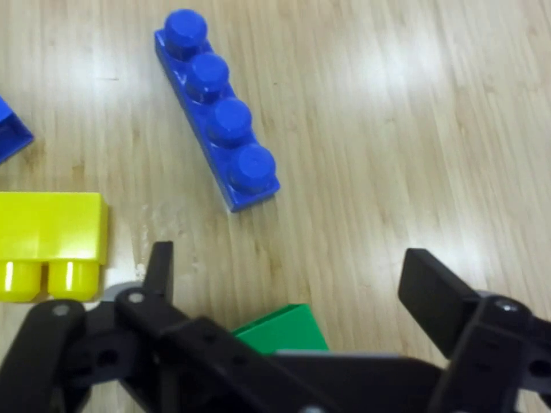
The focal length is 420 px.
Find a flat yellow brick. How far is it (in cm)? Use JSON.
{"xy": [11, 226], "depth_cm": 22.6}
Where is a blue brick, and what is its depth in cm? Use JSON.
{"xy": [217, 111], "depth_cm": 24.1}
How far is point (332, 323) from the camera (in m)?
0.260
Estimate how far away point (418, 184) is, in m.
0.284
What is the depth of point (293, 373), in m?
0.083
